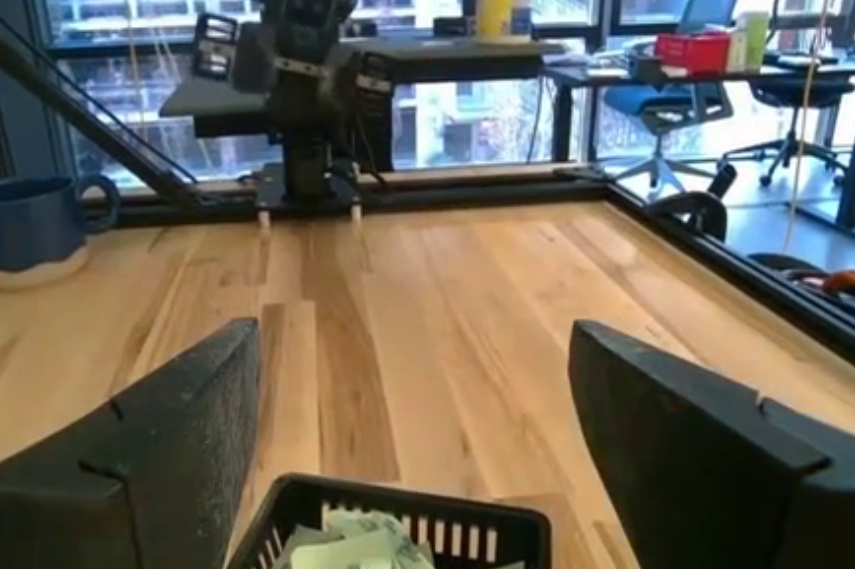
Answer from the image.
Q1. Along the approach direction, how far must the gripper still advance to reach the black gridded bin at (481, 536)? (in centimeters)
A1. 9.9cm

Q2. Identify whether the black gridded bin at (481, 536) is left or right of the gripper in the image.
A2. right

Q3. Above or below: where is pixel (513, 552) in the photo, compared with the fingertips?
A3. below

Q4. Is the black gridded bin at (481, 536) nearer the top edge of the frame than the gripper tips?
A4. no

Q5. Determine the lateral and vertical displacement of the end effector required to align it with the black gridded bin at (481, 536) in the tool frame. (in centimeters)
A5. right: 3.6cm, down: 14.6cm

